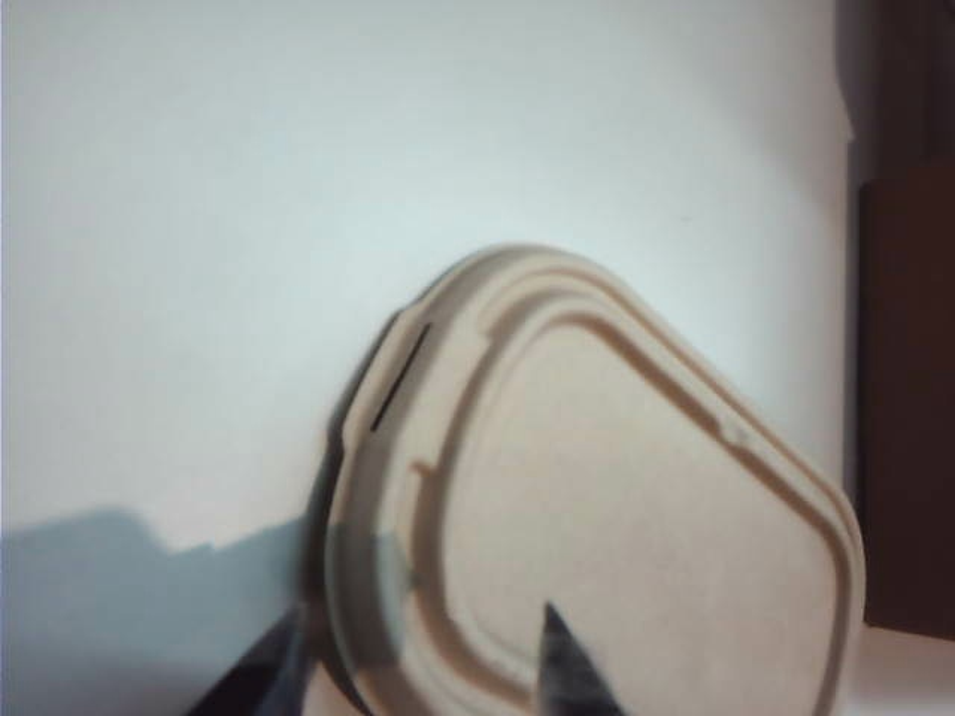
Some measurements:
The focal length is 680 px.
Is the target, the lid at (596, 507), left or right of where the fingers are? Right, judging by the image.
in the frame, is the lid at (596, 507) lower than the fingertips No.
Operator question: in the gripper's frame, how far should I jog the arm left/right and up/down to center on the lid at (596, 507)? Shift 0.034 m right and 0.031 m down.
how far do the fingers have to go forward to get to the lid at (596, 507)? 0.061 m or so.
